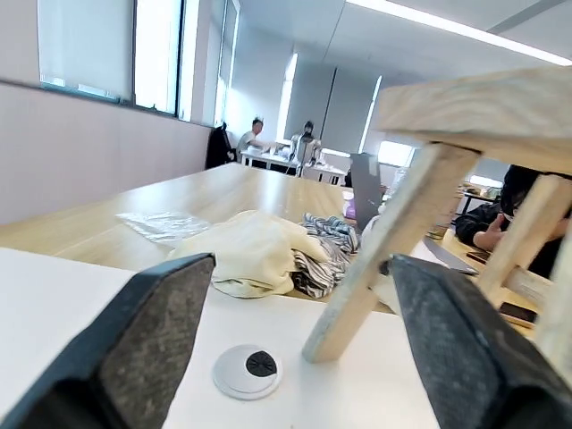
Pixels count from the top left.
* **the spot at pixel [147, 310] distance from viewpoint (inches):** 2.4
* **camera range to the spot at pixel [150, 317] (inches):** 2.4
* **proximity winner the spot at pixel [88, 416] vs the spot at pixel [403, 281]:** spot at pixel [88, 416]
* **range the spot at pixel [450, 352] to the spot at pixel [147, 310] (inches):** 2.7
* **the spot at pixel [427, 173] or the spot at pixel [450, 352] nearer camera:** spot at pixel [450, 352]
